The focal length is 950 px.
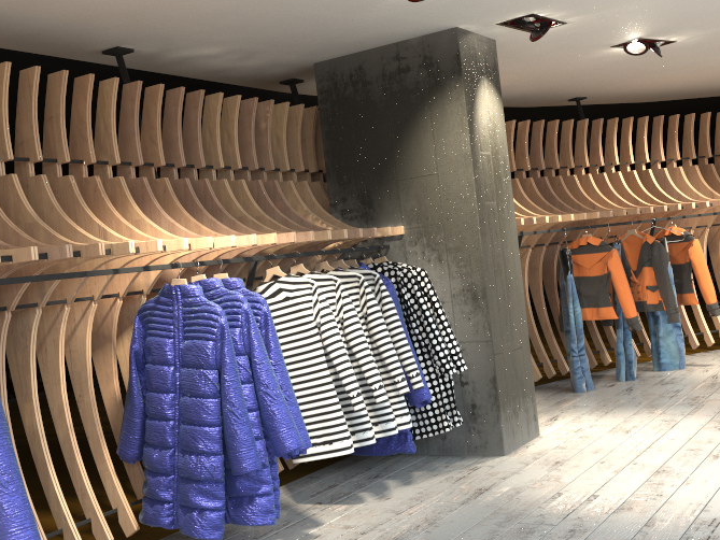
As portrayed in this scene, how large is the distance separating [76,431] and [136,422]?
4.90 m

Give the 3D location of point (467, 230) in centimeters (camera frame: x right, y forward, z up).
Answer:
(69, 621, 25)

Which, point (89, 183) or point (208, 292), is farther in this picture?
point (89, 183)

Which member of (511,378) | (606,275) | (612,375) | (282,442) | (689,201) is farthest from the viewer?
(689,201)

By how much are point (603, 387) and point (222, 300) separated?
4.88 m

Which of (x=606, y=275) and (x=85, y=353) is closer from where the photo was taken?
(x=85, y=353)

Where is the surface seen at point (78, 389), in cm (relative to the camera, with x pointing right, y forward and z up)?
(-149, 498, -63)

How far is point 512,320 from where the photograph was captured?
650cm

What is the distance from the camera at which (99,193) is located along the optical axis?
5.06 meters

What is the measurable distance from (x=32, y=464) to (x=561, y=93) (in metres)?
6.00

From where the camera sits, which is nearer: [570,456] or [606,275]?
[570,456]

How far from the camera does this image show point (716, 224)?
10.2 meters

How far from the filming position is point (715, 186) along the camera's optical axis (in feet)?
33.7

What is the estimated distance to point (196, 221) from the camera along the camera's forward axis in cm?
547

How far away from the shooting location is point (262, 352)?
459cm

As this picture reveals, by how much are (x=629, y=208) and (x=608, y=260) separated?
1.20 m

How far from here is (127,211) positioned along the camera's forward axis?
5214mm

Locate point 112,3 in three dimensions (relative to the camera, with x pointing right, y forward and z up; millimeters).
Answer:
(-1247, 4753, 1342)

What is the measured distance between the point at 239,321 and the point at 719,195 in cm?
693

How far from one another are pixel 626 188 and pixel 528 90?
5.05 feet

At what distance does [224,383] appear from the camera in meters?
4.50

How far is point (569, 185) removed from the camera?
9.58 m

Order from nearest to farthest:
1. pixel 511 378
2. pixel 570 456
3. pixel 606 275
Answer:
pixel 570 456 < pixel 511 378 < pixel 606 275
